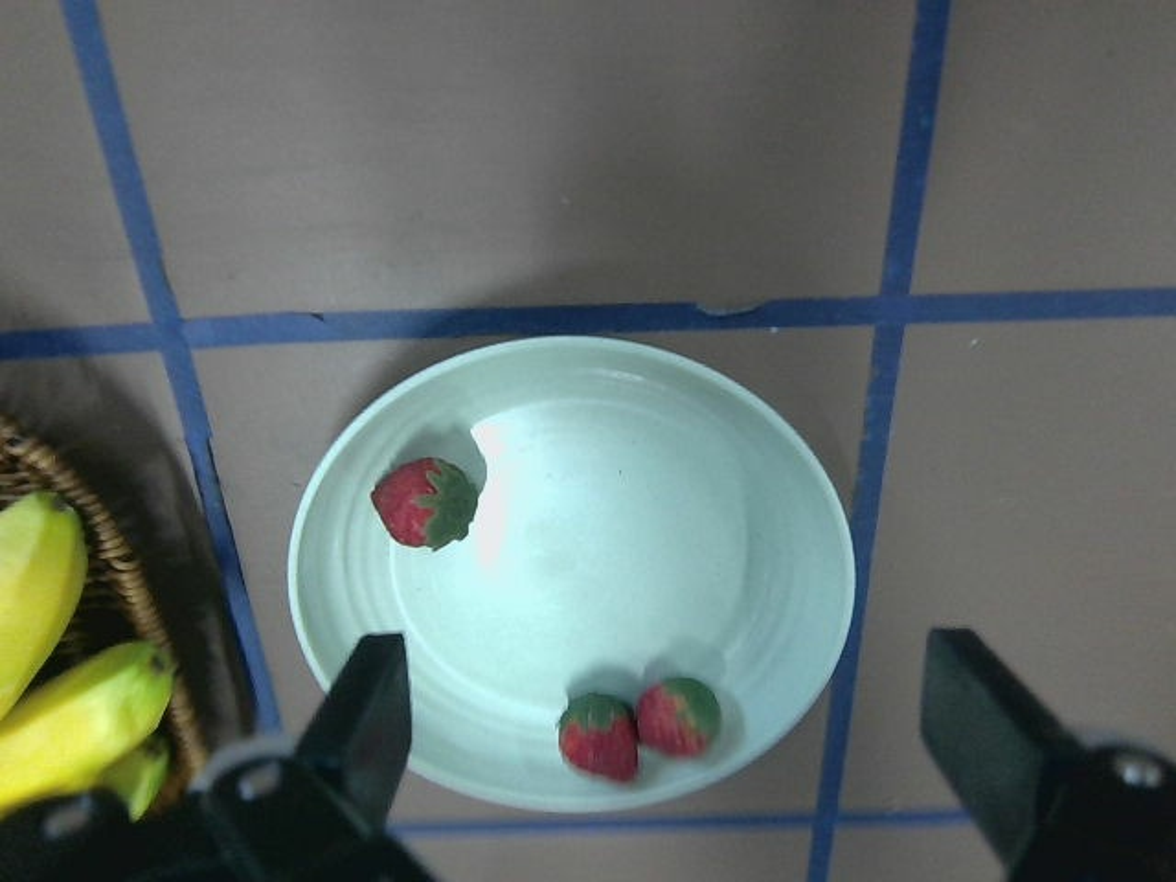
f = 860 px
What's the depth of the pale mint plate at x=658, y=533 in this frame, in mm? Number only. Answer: 313
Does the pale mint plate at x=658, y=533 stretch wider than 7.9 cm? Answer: Yes.
